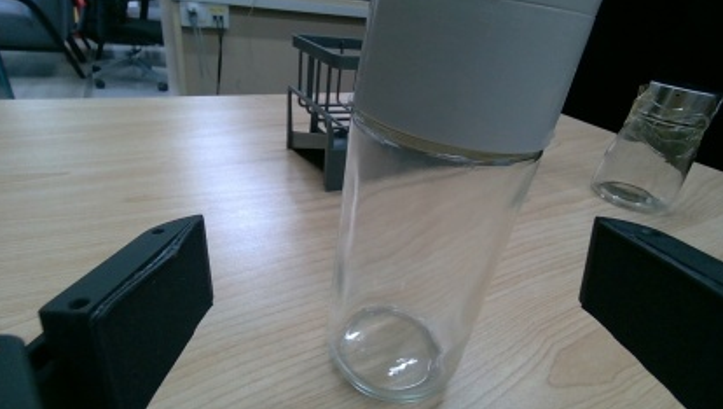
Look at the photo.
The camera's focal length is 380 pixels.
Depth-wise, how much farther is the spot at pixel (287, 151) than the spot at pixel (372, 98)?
25.3 cm
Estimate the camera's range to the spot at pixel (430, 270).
11.9 cm
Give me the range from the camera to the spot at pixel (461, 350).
14.9 cm
